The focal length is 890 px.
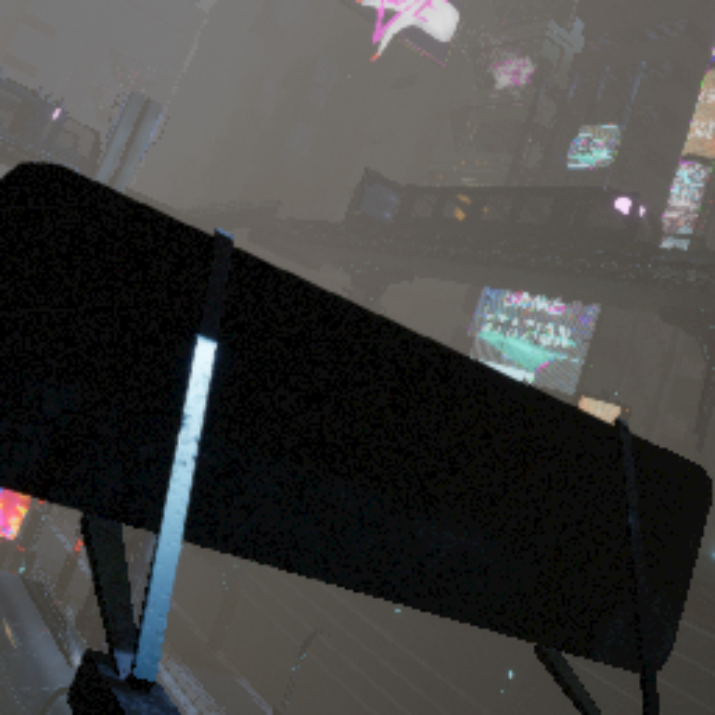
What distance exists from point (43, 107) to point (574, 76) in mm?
34102

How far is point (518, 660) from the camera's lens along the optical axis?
36559mm

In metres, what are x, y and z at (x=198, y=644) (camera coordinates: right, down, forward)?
(-8.59, 14.29, 50.79)

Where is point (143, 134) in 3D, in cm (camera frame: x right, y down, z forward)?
(-1351, -1416, 5351)

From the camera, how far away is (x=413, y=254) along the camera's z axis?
50570mm

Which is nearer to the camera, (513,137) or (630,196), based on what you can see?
(630,196)

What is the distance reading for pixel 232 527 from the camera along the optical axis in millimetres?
6903

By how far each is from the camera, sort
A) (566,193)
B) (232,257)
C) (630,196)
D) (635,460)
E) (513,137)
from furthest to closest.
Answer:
(513,137) → (566,193) → (630,196) → (635,460) → (232,257)

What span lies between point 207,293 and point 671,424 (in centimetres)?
5365

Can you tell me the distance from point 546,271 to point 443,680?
17539 mm

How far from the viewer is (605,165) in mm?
52541

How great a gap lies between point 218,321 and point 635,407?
5023 cm

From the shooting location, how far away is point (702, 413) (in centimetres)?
3594

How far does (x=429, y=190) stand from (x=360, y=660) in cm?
2399

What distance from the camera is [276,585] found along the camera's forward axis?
49145 mm

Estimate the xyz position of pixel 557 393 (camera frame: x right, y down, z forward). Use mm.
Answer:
(10926, 1338, 52207)

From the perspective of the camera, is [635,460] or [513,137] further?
[513,137]

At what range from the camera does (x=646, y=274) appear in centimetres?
3763

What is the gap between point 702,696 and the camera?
3081 cm

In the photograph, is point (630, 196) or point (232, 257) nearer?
point (232, 257)

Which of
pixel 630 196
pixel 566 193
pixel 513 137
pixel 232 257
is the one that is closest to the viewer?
pixel 232 257

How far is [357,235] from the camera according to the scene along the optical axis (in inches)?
2152

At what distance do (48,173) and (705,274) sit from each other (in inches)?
1314
